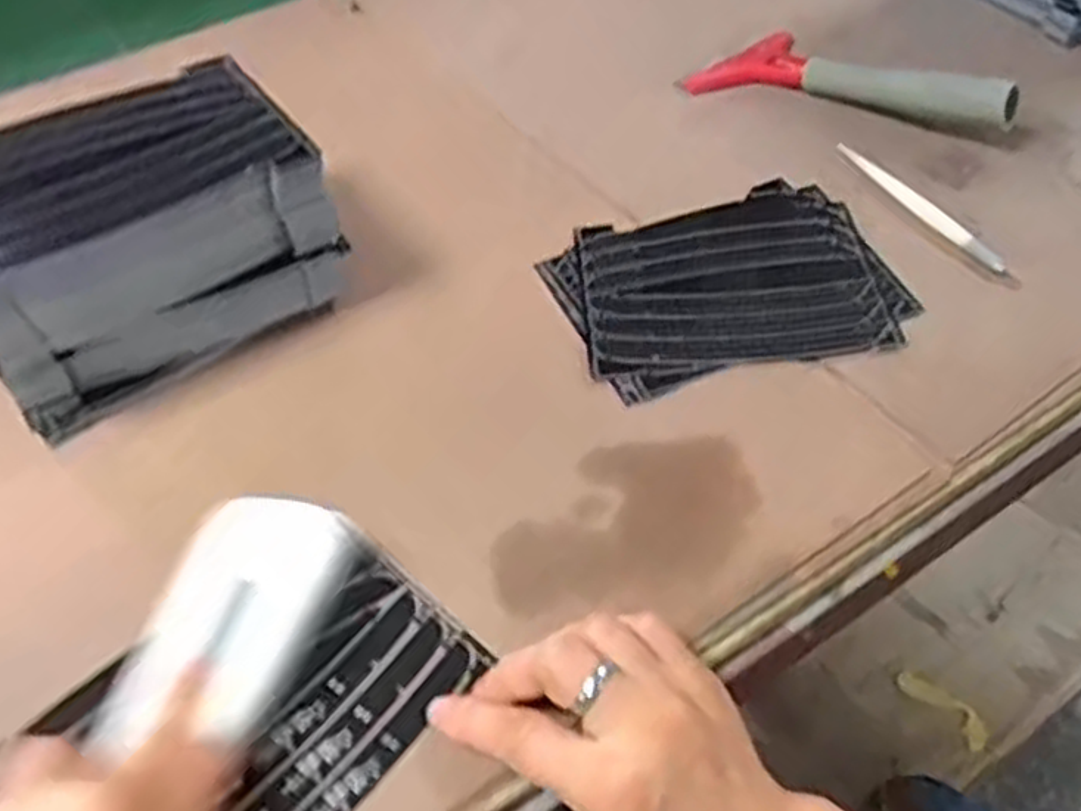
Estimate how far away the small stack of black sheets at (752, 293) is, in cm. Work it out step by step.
Endpoints: (567, 320), (878, 256)
Actual size ≈ 17.2 cm
Apparent size = √((878 − 567)² + (320 − 256)²) = 318 px
Focal length ≈ 1010 px
Depth = focal length × actual size / apparent size = 1010 × 17.2 / 318 = 54.6 cm
